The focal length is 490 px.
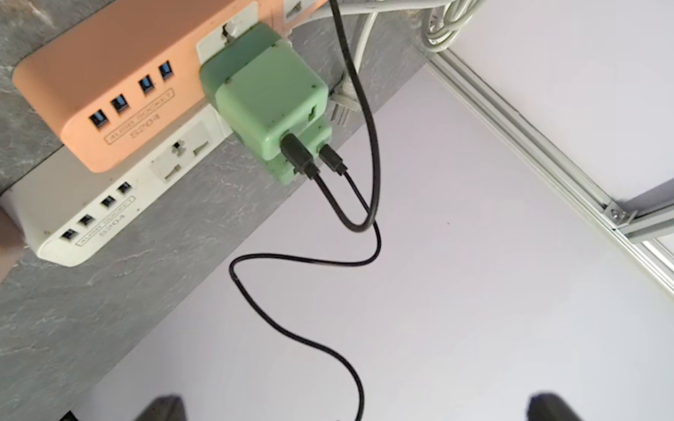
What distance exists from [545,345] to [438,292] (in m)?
0.170

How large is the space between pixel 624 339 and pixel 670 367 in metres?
0.074

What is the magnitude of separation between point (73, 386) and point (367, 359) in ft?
1.200

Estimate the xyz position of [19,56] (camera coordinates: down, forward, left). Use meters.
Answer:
(-0.054, 0.178, 0.118)

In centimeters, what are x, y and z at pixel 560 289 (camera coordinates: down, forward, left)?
(10.8, 75.2, -33.8)

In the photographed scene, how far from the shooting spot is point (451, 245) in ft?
2.465

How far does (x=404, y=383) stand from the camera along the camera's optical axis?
28.28 inches

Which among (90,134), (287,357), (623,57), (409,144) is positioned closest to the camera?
(90,134)

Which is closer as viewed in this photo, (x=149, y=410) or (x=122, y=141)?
(x=149, y=410)

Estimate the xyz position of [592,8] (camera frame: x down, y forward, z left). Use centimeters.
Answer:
(-22.0, 53.7, -29.7)

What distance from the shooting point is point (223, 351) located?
2.324ft

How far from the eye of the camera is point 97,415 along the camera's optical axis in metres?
0.690

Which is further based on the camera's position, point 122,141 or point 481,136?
point 481,136

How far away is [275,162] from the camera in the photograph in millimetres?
252

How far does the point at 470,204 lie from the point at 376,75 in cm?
28.0

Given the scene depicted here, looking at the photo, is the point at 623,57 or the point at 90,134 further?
the point at 623,57

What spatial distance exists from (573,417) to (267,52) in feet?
0.600

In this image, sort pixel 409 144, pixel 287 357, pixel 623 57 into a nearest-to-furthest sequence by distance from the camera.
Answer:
1. pixel 623 57
2. pixel 287 357
3. pixel 409 144

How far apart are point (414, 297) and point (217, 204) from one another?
0.371m

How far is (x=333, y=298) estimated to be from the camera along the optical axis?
2.388 feet

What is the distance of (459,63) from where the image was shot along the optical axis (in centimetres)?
78.2

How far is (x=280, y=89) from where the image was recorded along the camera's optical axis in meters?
0.214

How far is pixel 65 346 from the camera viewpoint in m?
0.441
